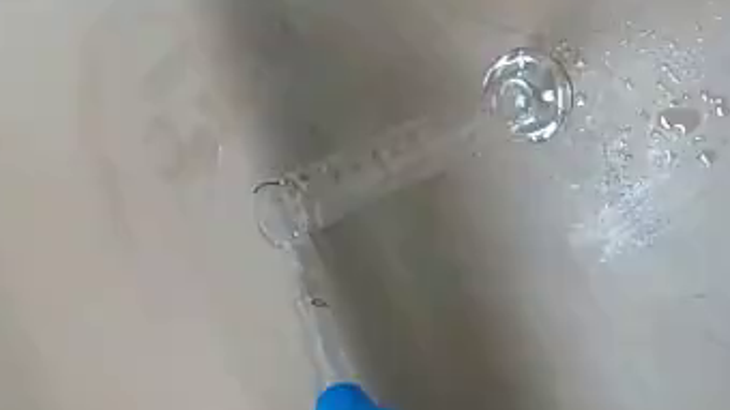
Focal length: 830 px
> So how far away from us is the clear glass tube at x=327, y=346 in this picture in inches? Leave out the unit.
28.2
